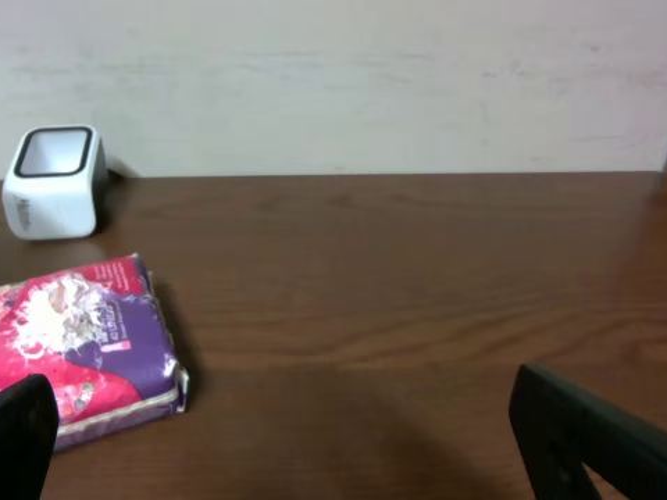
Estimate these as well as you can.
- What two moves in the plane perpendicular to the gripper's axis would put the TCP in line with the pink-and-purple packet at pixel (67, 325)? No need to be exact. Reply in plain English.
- Aligning the claw with the pink-and-purple packet at pixel (67, 325) in the gripper's own frame takes 0.12 m to the left and 0.08 m down.
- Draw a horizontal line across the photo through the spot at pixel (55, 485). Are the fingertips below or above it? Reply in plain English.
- In the photo, the fingertips are above the spot at pixel (55, 485).
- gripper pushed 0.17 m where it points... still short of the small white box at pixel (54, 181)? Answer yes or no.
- yes
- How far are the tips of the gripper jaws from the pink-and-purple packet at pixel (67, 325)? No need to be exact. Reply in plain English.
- Distance from the fingertips to the pink-and-purple packet at pixel (67, 325): 0.21 m.
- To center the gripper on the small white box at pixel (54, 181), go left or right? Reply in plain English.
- For alignment with the small white box at pixel (54, 181), the direction of travel is left.
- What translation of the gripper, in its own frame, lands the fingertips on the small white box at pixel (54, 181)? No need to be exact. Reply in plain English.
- Measured from the fingertips in the end effector's frame, the small white box at pixel (54, 181) lies 0.22 m to the left, 0.05 m down and 0.36 m forward.
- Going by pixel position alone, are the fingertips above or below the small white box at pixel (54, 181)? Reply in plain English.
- In the image, the fingertips are below the small white box at pixel (54, 181).
